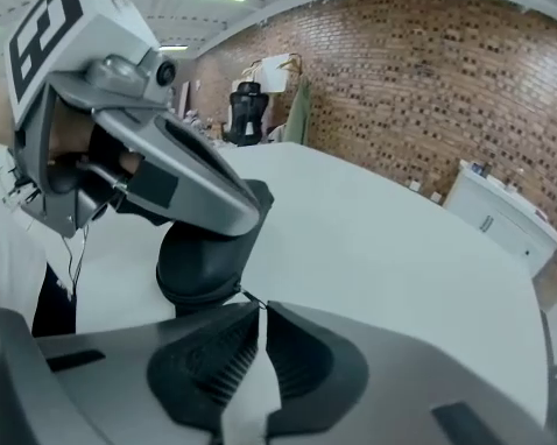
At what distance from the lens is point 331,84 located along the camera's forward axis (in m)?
1.778

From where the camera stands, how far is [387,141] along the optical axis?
1614mm

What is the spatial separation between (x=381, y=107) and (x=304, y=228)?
2027 mm

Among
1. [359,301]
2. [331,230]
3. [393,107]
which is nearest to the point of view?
[359,301]

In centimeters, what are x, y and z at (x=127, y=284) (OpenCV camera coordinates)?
(-14.2, 6.2, 12.9)

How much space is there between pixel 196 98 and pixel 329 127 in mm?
5205

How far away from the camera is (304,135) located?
2.033 meters

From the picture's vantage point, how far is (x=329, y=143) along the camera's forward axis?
2.149 metres

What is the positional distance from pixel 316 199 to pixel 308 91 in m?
2.062

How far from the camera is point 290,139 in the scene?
1.981 m

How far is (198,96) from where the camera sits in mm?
4539

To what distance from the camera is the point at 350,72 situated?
155.6cm

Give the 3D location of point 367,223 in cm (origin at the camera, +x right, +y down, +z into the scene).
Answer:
(13.6, 0.1, 25.9)

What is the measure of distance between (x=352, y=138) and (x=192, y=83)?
5.973 m

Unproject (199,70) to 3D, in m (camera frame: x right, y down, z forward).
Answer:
(-2.290, -4.673, 4.011)

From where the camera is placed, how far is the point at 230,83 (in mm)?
3188

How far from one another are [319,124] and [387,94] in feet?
3.005

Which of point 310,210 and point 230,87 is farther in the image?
point 230,87

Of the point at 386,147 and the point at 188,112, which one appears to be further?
the point at 188,112

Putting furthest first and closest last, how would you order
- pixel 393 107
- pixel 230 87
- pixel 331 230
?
pixel 230 87 > pixel 393 107 > pixel 331 230

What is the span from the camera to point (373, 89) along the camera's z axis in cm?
147.5

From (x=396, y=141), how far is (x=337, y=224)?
189.8cm
